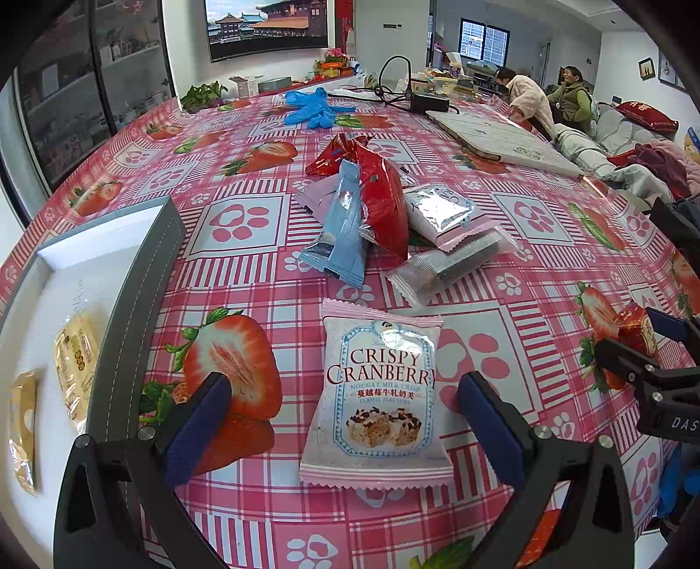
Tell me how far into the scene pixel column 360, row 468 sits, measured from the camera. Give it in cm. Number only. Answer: 8.1
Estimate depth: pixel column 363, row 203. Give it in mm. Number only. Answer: 147
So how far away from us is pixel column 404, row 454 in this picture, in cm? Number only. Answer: 8.2
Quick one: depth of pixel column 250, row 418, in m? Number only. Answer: 0.101
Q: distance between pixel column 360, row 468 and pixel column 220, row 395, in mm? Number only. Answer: 60
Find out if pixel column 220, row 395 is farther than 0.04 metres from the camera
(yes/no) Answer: Yes
